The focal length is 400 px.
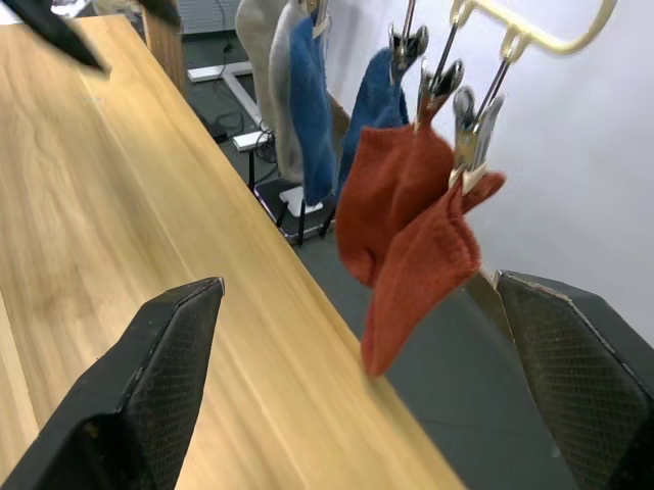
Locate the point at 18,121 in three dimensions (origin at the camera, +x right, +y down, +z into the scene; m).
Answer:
(-0.364, -0.140, 0.463)

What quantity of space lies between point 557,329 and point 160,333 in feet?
0.245

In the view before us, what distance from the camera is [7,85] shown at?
49.8 cm

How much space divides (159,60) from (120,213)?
34.5 cm

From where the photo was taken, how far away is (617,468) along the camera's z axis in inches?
2.48

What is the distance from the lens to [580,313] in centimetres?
7.2

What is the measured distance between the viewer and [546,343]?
0.081 metres

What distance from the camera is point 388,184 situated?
0.928ft

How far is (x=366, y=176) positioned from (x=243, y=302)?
0.163 m

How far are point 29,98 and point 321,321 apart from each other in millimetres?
461

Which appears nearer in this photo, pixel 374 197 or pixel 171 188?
pixel 374 197

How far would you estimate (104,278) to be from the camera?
1.167ft

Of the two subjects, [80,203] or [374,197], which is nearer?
[374,197]

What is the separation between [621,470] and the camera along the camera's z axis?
0.063 meters

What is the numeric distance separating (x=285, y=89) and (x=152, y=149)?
200mm

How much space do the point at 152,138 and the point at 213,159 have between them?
0.080 meters

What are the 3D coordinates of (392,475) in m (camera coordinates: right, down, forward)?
(0.049, 0.177, 0.299)

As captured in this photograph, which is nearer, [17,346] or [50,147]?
[17,346]

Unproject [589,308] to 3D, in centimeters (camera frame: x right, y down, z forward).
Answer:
(4.8, 1.2, 7.3)

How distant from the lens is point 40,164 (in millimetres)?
427

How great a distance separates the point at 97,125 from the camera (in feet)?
1.574
